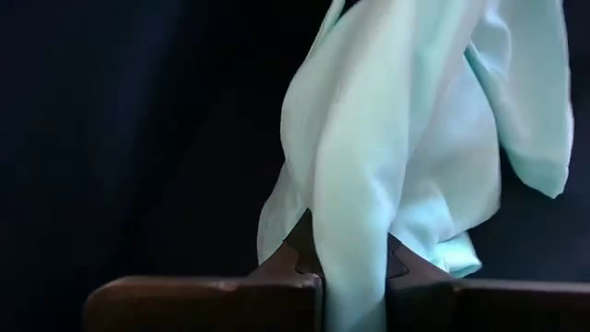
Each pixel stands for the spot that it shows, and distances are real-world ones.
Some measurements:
As the crow flies, the spot at (368, 216) to the spot at (309, 244) is 1.6 cm.
Relative to the camera, the spot at (133, 299) sits at a depth of 3.6 cm.
The distance of the spot at (347, 217) from the spot at (305, 267) is about 1.8 cm.
Judging by eye, the spot at (305, 267) is 6.2 cm from the camera.
The range from the camera to the spot at (435, 314) is 3.9 cm.
